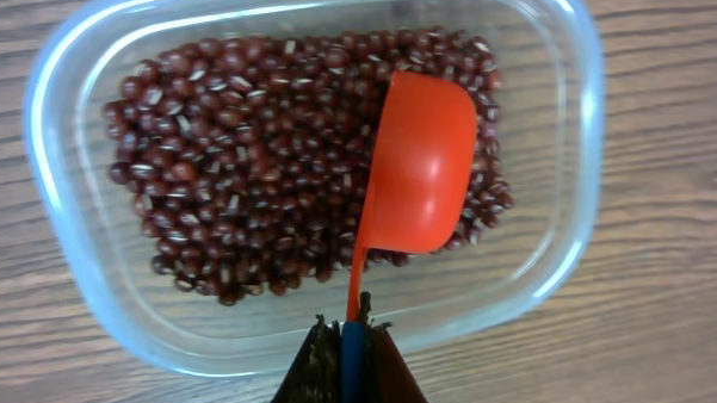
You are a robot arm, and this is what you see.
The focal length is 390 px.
Tell me: the spot at pixel x=560, y=117 or the orange scoop at x=421, y=165, which is nearer the camera?
the orange scoop at x=421, y=165
the camera and the spot at pixel x=684, y=209 less than 50 centimetres apart? (Y/N)
Y
Depth ordering question: the spot at pixel x=32, y=48 in front of the spot at pixel x=594, y=166 relative to the camera? (Y/N)
Y
The spot at pixel x=260, y=186 is how far from the camera? A rough figure will do. Spell it out.
fourteen centimetres
Please tell me the depth of the spot at pixel x=317, y=292 as seen from the camera. A rough figure will do. Spell it out.
twenty centimetres
i need the depth for the spot at pixel x=309, y=97
A rough figure will do. Spell it out.
fourteen centimetres
Could you work out the distance between the orange scoop at x=421, y=165 and the spot at pixel x=684, y=209? A rough figure will do. Spell it out.
twenty centimetres
